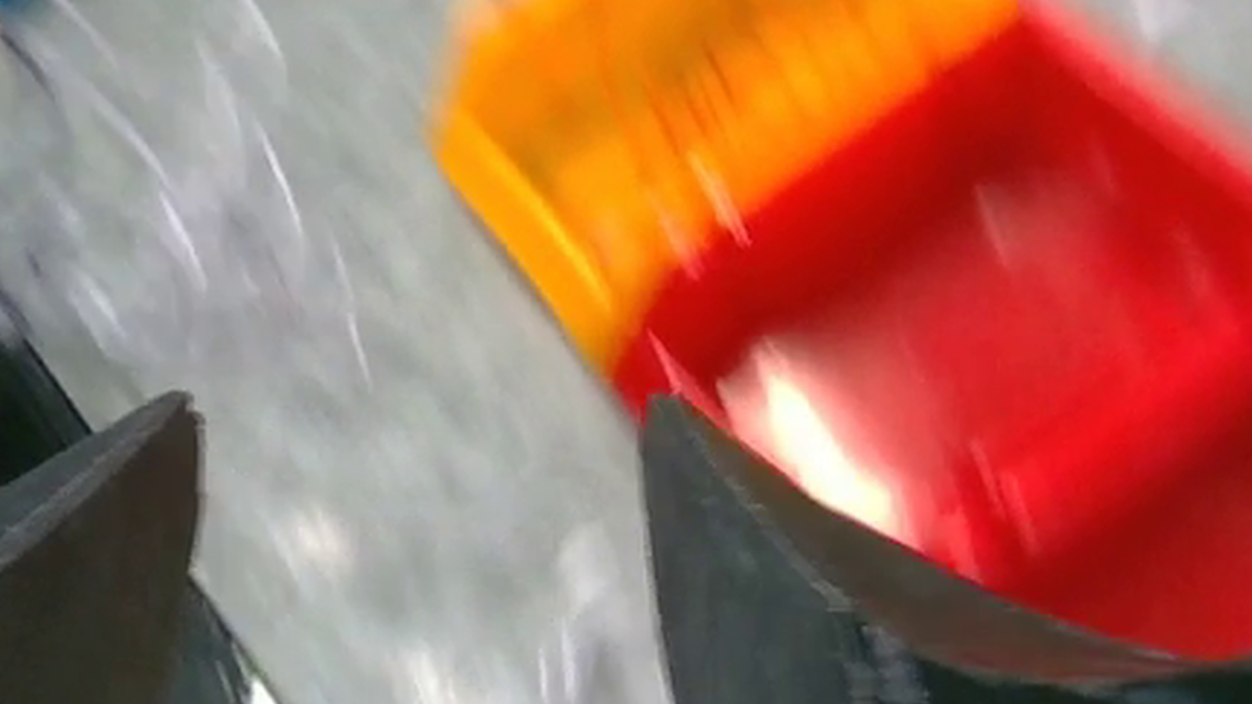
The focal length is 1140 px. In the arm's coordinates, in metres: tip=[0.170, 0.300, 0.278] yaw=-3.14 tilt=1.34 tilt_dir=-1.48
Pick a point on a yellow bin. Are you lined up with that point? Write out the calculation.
Yellow bin: at (705, 30)
Where the gripper would land if it went straight down: (733, 671)
Offset right in the picture ≈ 0.013 m, ignoring height (the point only appears left of the landing spot because of the viewpoint)
Offset up in the picture ≈ 0.252 m
Picture right, in the arm's axes = (cos(yaw), sin(yaw)) = (cos(-3.14), sin(-3.14)) = (-1.000, -0.002)
Picture up, in the arm's axes = (-sin(yaw), cos(yaw)) = (0.002, -1.000)
Move = offset right × picture right + offset up × picture up = 0.013 × (-1.000, -0.002) + 0.252 × (0.002, -1.000) = (-0.012, -0.252) m
Target = tip + move = (0.170, 0.300) + (-0.012, -0.252) = (0.158, 0.048) m
Length of the move = √((-0.012)² + (-0.252)²) = 0.252 m
Lined up (within 0.02 m)? 0.252 ≥ 0.02, so no
